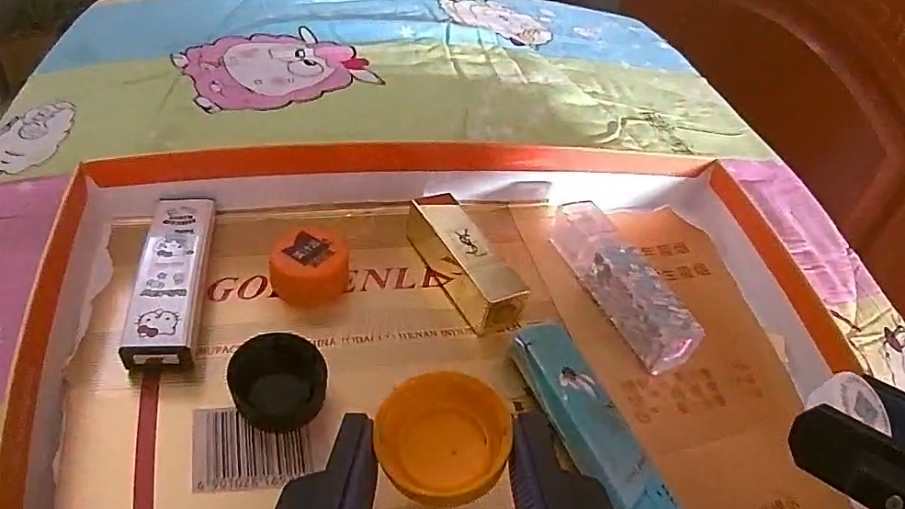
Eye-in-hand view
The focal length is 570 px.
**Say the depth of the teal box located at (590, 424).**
Maybe 16.7 centimeters.

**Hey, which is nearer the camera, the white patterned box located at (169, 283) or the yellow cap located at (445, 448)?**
The yellow cap sits closer.

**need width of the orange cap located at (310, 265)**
About 2.9 centimeters across.

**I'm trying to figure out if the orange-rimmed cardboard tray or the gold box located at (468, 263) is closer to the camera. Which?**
It's the orange-rimmed cardboard tray.

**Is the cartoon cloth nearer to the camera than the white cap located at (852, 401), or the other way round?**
That's the white cap.

